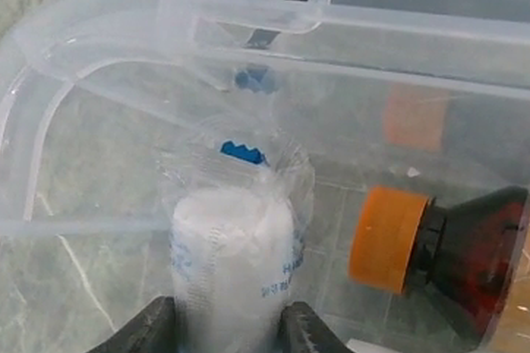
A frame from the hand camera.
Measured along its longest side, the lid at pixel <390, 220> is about 2.8 cm.
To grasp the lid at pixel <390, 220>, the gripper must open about 1.6 cm.
